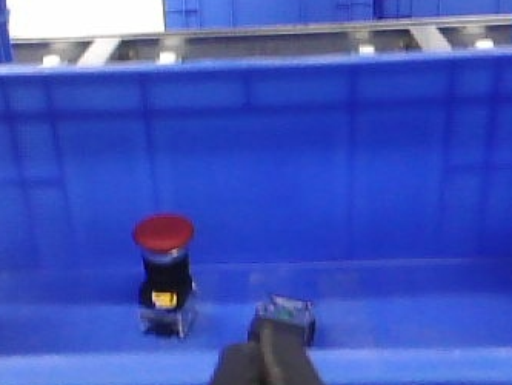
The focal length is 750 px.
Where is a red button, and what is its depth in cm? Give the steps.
Position in the image: (165, 231)
Opposite edges: (132, 233), (192, 233)
Size in pixels = 192 - 132 = 60 px
Physical size: about 3.6 cm
Depth = focal length * physical size / size in pixels = 750 * 3.6 / 60 = 45.0 cm
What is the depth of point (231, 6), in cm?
137.8
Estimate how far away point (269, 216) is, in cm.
52.6
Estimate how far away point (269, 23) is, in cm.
138.6
